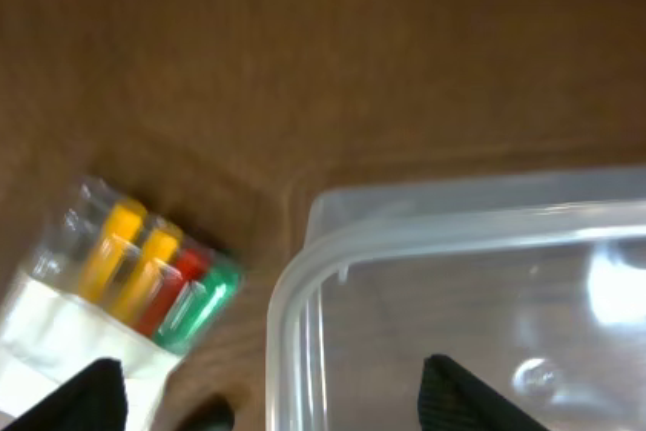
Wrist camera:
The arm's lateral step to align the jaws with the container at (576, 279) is 114 mm right.
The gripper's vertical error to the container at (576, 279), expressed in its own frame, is 35 mm down.
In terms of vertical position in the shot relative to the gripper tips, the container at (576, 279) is further up.
